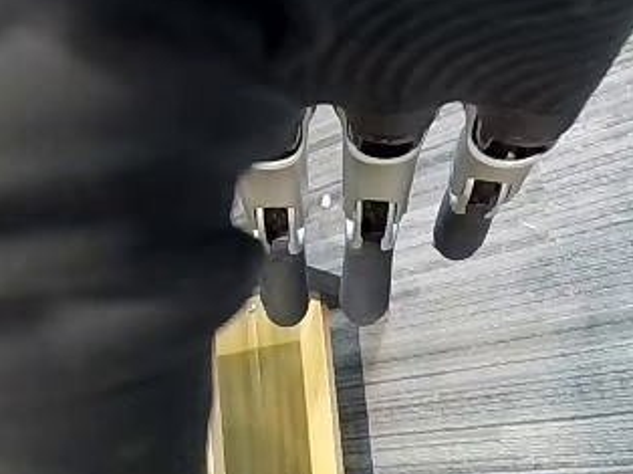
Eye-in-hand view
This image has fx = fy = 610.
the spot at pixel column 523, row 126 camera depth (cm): 11
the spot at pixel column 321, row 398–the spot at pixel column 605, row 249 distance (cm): 31
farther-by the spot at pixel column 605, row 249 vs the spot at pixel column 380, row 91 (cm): 48
